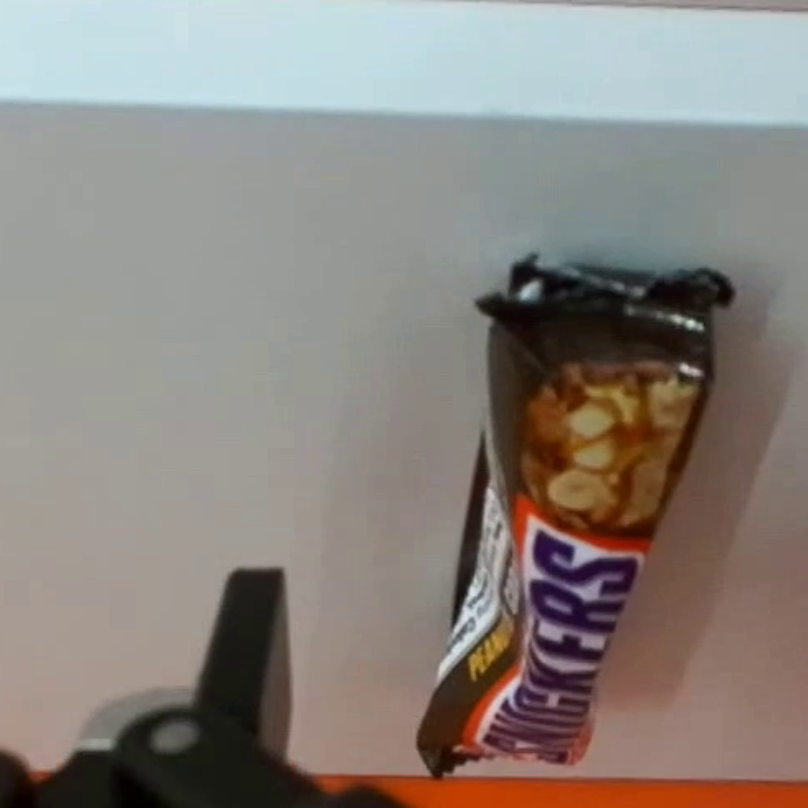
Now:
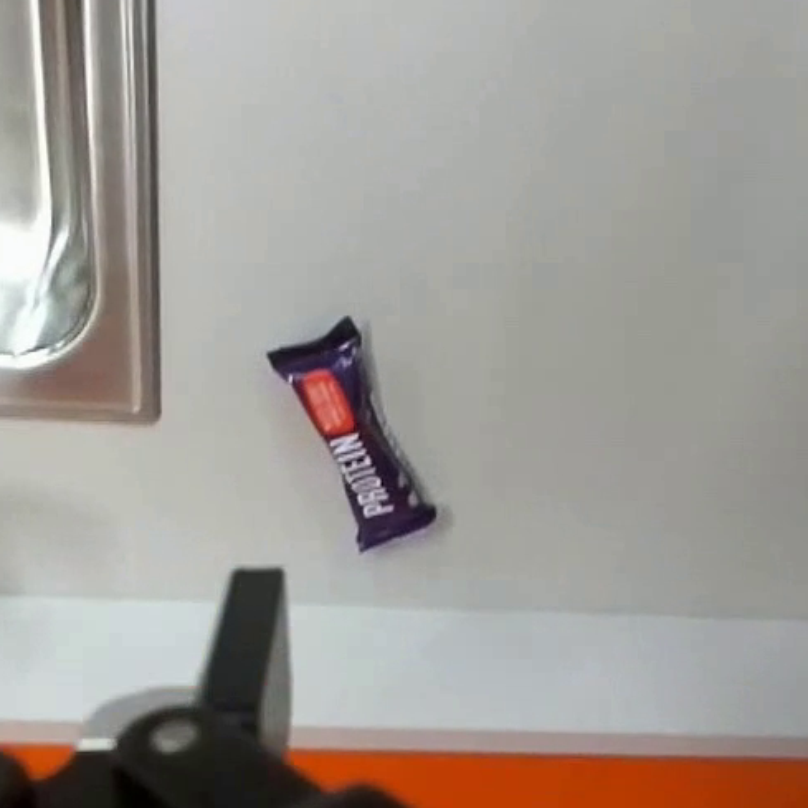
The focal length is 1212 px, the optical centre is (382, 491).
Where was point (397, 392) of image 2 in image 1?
out of view
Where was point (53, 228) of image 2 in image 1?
out of view
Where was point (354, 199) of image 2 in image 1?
out of view
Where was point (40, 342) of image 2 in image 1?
out of view
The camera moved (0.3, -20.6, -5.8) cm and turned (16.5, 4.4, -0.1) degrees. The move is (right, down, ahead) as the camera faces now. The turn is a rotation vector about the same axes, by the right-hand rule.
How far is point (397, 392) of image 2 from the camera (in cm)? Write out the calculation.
Match in image 1: out of view, so can't triangulate
Depth ≈ 65.7 cm
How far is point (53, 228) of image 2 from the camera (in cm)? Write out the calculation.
Match in image 1: out of view, so can't triangulate
Depth ≈ 67.9 cm
